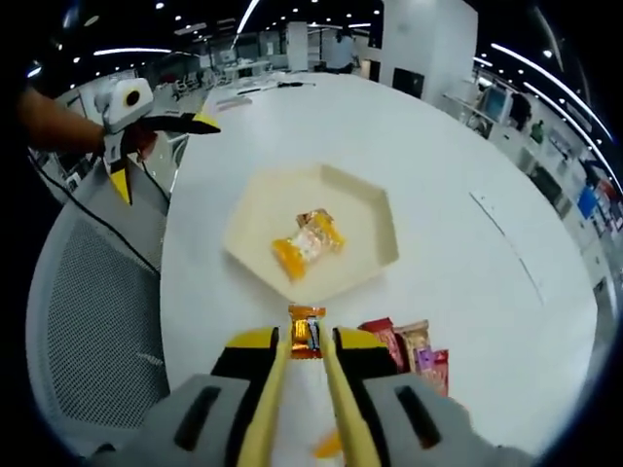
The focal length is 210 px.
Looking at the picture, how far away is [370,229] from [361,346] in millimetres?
200

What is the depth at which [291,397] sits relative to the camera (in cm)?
15.0

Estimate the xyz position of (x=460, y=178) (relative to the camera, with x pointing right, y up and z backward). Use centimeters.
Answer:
(35.7, 14.0, -36.3)

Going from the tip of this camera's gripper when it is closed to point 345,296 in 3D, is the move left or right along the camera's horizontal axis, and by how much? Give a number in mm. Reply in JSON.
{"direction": "right", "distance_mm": 30}

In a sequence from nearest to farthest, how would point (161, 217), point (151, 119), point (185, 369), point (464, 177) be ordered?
point (185, 369)
point (151, 119)
point (161, 217)
point (464, 177)

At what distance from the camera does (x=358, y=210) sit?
28.3 cm

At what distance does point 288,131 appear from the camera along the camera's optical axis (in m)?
0.464

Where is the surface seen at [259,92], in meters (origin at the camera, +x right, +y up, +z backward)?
(-0.237, 0.723, -0.807)

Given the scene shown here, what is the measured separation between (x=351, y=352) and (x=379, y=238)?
0.192m

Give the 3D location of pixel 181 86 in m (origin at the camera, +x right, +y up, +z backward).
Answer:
(-3.914, 4.765, -4.118)

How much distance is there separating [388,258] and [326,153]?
26.9 centimetres

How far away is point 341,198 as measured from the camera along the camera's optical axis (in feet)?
0.976

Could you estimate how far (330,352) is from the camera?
0.266 feet

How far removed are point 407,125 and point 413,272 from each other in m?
0.553

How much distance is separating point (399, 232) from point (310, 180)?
157mm

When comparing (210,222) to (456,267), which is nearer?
(456,267)

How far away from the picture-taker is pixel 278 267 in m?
0.231

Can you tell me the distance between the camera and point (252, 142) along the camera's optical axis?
0.433 metres

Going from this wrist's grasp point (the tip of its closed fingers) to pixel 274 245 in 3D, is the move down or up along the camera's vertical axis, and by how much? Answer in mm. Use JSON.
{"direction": "up", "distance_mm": 47}

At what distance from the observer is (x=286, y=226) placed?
268 mm

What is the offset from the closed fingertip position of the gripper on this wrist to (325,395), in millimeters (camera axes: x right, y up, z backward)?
(6, -92, -23)

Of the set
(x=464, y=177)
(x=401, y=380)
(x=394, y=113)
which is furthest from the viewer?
(x=394, y=113)

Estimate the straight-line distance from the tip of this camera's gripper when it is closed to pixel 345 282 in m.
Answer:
0.093

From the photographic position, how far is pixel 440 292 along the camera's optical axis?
210 millimetres

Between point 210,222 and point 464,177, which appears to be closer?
point 210,222

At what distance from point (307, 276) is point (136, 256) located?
0.818ft
